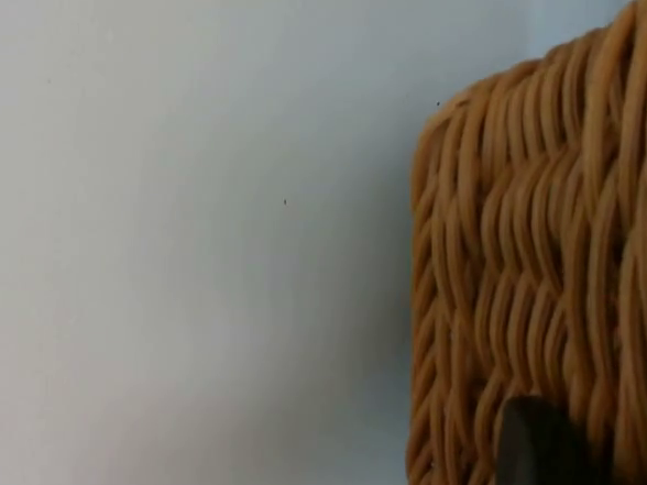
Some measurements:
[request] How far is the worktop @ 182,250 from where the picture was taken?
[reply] approx. 19 cm
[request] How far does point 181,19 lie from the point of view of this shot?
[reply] approx. 18 cm
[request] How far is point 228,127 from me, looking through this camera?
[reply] approx. 19 cm
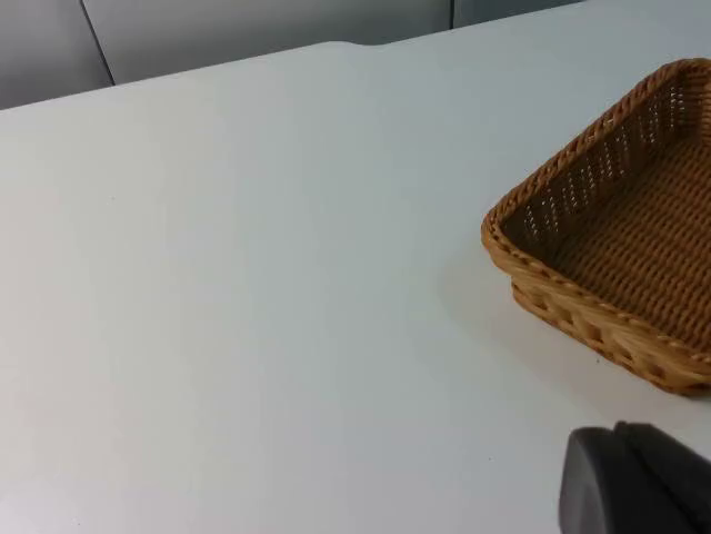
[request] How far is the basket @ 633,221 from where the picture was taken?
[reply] approx. 53 cm
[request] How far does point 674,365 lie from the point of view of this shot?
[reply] approx. 40 cm
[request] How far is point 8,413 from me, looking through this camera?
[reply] approx. 47 cm
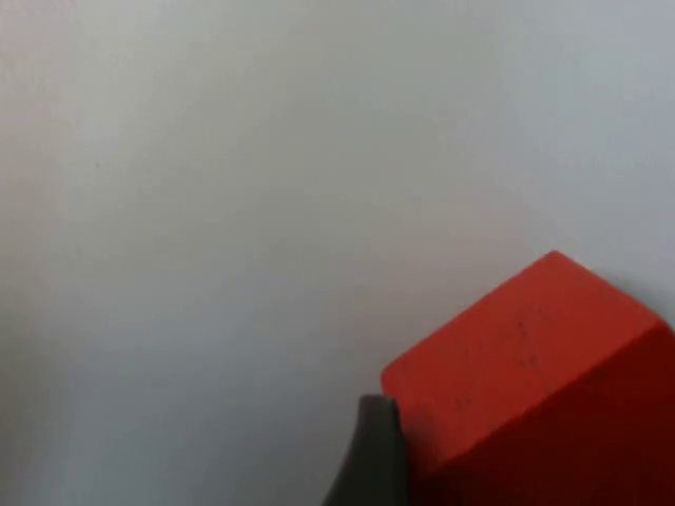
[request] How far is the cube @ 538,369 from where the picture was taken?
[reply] approx. 10 cm
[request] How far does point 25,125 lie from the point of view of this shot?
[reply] approx. 16 cm
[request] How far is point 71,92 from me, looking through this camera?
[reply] approx. 15 cm
